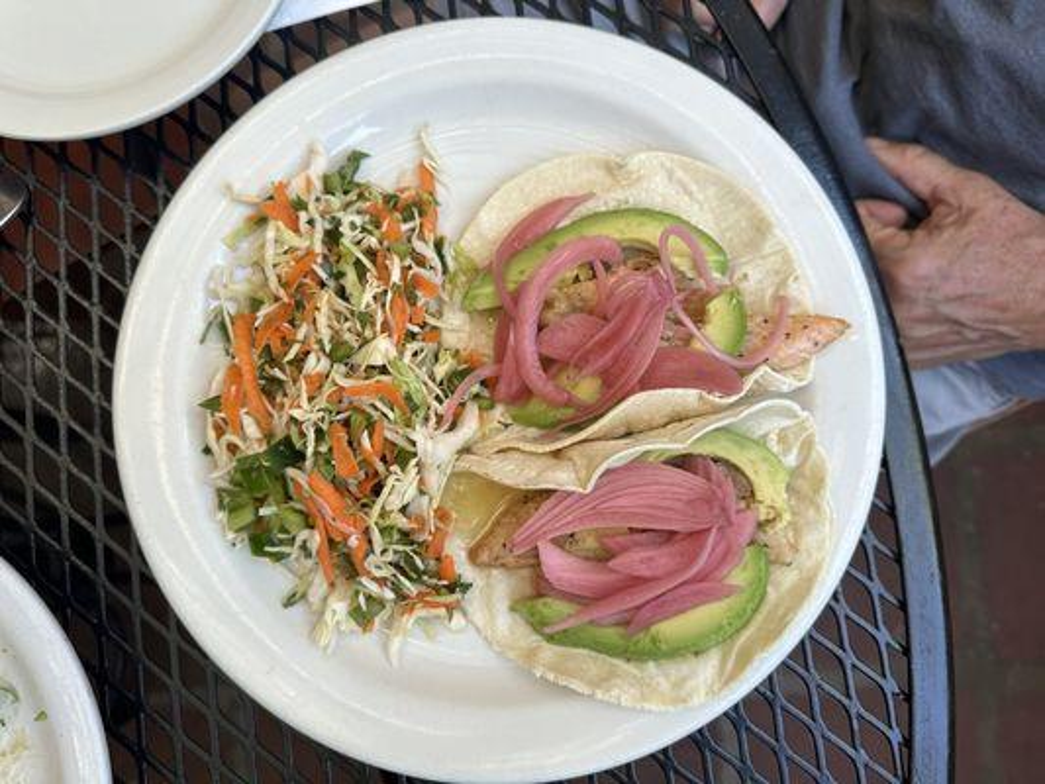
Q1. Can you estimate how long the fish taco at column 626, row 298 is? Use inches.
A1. I'd put the fish taco at column 626, row 298 at 5.5 in.

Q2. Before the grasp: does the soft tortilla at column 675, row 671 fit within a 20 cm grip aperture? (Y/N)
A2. Y.

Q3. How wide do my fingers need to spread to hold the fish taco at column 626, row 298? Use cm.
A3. I'd say 9.6 cm.

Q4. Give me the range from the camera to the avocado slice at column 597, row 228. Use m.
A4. Looks like 0.560 m.

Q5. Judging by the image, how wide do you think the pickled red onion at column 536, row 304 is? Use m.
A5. roughly 0.009 m

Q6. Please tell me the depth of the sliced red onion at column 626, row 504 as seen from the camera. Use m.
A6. Roughly 0.548 m from the viewpoint.

